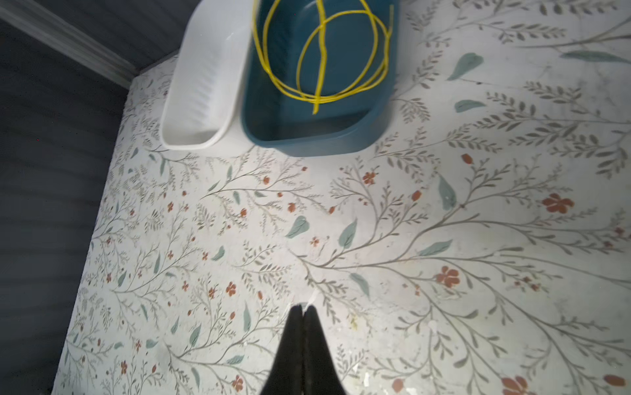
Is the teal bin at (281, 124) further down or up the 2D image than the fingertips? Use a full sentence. In the 2D image, the teal bin at (281, 124) appears further up.
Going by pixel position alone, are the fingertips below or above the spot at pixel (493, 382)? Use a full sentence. In the image, the fingertips are above the spot at pixel (493, 382).
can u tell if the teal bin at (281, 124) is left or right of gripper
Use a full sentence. To line up with the teal bin at (281, 124), the gripper must shift left.
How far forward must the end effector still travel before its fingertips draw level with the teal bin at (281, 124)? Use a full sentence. The approach depth from the fingertips to the teal bin at (281, 124) is about 23.9 cm.
